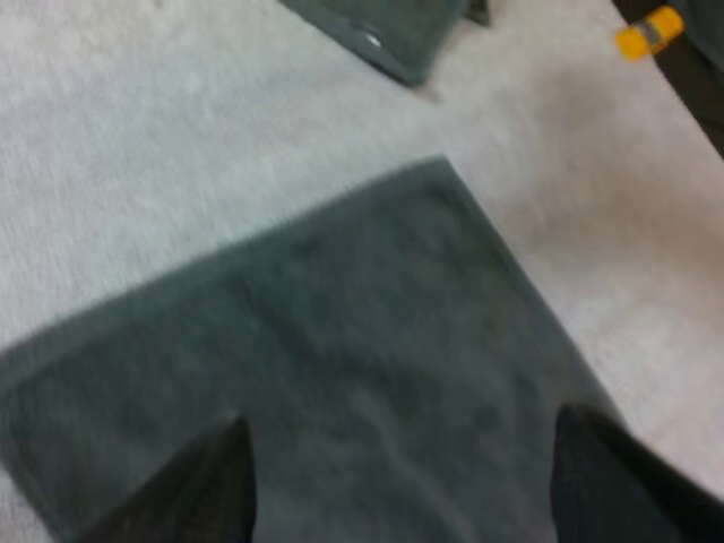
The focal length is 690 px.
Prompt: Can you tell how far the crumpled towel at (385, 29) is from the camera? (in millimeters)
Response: Close to 436 millimeters.

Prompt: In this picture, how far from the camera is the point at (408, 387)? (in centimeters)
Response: It's 36.0 centimeters away.

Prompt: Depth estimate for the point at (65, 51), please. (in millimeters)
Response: 342 millimeters.

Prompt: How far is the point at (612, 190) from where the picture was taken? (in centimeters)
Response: The depth is 50.0 centimeters.

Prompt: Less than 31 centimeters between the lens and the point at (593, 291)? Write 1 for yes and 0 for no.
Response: 0

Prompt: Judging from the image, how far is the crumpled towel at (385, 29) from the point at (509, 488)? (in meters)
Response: Roughly 0.285 meters in a straight line.

